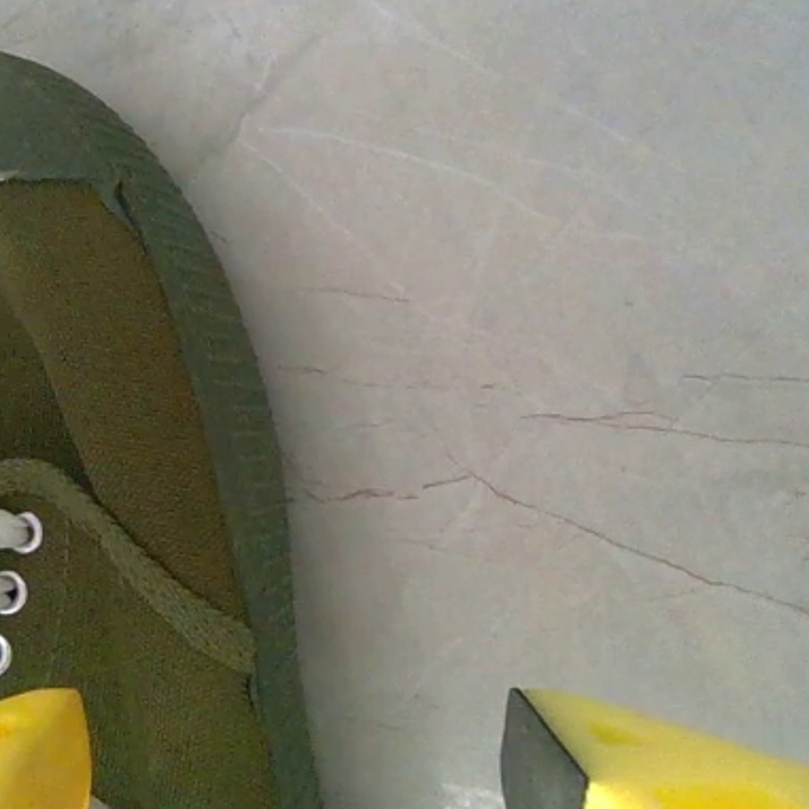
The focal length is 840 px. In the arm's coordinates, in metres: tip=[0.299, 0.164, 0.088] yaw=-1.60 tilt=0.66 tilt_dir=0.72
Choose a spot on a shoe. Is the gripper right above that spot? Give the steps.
Shoe: pixel (64, 485)
Spot straight below the gripper: (480, 600)
Offset right in the picture ≈ -0.064 m
Offset up in the picture ≈ 0.023 m
Picture right, in the arm's axes = (cos(yaw), sin(yaw)) = (cos(-1.60), sin(-1.60)) = (-0.029, -1.000)
Picture up, in the arm's axes = (-sin(yaw), cos(yaw)) = (1.000, -0.029)
Move = offset right × picture right + offset up × picture up = -0.064 × (-0.029, -1.000) + 0.023 × (1.000, -0.029) = (0.025, 0.063) m
Target = tip + move = (0.299, 0.164) + (0.025, 0.063) = (0.324, 0.227) m
Distance to move = √(0.025² + 0.063²) = 0.068 m
Lined up (within 0.02 m)? 0.068 ≥ 0.02, so no
